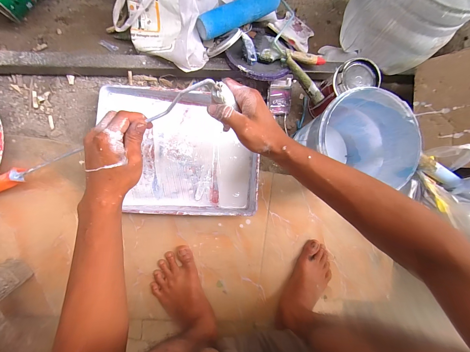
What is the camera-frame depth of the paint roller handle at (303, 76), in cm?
49.4
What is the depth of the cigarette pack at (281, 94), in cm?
55.6
